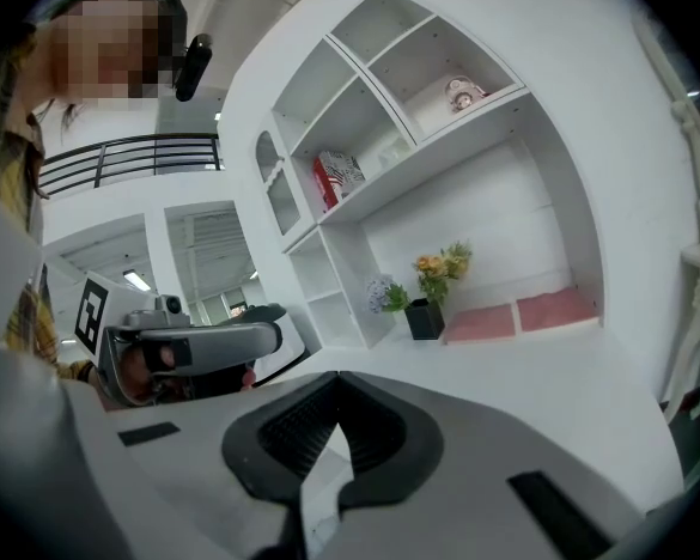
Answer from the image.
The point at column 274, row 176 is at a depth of 68.6 centimeters.
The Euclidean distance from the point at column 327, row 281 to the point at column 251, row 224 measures 112.1 centimeters.
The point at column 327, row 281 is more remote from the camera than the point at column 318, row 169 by 28.9 centimeters.
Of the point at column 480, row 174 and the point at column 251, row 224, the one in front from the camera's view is the point at column 480, row 174.
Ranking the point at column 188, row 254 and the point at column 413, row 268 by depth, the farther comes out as the point at column 188, row 254.
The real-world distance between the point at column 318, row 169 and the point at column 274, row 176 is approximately 21.6 centimeters.
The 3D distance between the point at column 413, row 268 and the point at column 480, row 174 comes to 40.6 centimeters.
